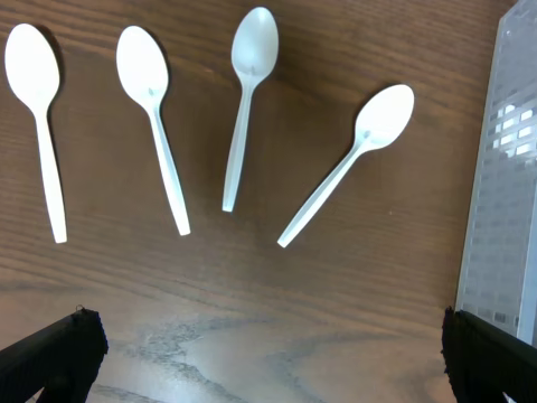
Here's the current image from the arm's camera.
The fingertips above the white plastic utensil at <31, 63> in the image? No
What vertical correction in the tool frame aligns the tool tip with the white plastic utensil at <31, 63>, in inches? Up 1.8 inches
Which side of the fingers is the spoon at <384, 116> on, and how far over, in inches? Right 3.8 inches
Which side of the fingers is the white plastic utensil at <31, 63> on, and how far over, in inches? Left 7.3 inches
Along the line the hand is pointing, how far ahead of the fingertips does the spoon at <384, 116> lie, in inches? 9.3 inches
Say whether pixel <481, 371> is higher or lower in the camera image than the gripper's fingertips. Lower
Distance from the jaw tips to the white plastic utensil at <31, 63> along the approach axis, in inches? 9.0 inches
